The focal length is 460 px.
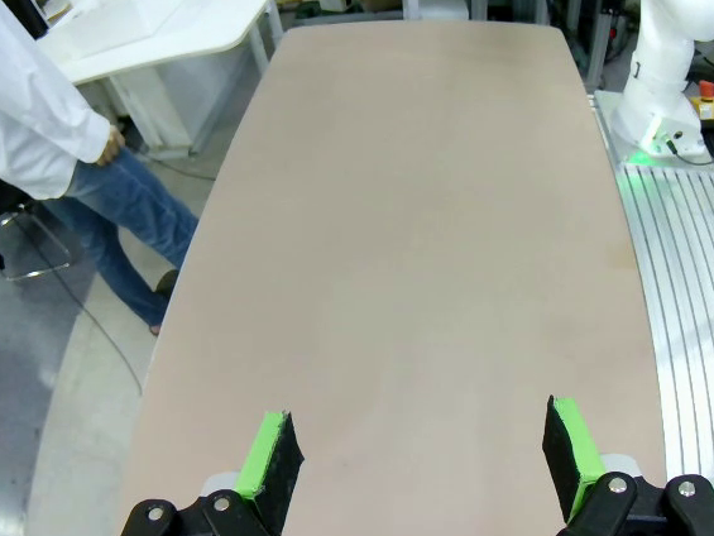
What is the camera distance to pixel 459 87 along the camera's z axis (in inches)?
29.10

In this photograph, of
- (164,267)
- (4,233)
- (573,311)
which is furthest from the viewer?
(4,233)

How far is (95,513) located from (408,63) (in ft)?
5.38

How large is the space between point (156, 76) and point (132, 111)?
29.0 cm

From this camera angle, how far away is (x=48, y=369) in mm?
1584

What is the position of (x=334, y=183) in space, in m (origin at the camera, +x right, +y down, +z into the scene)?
(-0.033, -0.120, 0.646)

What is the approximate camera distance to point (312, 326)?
52.4 cm

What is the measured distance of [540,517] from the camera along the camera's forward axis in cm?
37.1

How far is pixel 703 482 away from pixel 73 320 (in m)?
2.09

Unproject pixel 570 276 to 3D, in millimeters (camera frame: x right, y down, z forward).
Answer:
(257, 9, 511)

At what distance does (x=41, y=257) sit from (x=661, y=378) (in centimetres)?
250.3

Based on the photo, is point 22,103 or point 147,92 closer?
point 22,103

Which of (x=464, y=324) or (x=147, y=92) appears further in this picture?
(x=147, y=92)

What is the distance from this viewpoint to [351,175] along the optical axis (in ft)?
2.14

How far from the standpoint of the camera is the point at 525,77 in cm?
74.1

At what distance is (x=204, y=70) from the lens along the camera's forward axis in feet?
7.14

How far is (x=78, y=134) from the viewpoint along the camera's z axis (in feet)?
2.61

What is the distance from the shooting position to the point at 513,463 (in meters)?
0.41

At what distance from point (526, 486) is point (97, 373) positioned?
165.1 centimetres

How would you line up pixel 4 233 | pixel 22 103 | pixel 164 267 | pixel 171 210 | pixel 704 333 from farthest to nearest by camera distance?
pixel 4 233
pixel 164 267
pixel 171 210
pixel 22 103
pixel 704 333

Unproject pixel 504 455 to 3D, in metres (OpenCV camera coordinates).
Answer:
(0.146, 0.186, 0.412)

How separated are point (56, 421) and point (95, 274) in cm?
67.5

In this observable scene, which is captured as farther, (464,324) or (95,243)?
(95,243)
